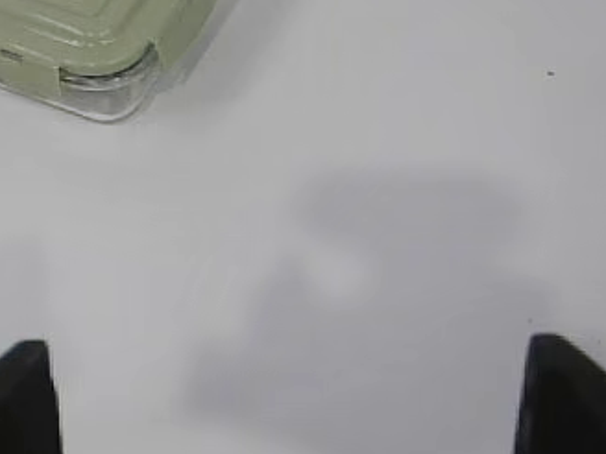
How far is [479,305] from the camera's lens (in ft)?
1.282

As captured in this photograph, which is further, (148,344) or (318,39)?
(318,39)

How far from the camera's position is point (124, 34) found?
1.276 ft

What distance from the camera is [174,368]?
0.366 meters

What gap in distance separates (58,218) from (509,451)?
21.4cm

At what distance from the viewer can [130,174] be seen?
418 millimetres

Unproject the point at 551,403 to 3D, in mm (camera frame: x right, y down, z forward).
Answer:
(29, 20, 105)

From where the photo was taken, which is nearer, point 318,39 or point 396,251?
point 396,251

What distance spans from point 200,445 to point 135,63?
0.165 metres

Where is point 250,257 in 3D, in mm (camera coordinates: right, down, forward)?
(-23, 13, 397)

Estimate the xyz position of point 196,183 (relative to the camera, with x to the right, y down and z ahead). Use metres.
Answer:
(-0.049, -0.020, 0.418)

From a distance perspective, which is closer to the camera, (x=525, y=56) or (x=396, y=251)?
(x=396, y=251)

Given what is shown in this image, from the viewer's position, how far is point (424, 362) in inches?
14.72

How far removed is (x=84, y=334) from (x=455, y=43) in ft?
0.807

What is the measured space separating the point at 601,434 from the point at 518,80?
0.394m

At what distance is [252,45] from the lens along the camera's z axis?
47.0 cm

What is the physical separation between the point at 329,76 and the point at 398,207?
86 millimetres

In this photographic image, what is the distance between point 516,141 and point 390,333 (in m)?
0.126

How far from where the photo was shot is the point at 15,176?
41.3 centimetres

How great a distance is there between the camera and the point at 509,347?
38.0 centimetres

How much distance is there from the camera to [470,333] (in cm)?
38.3
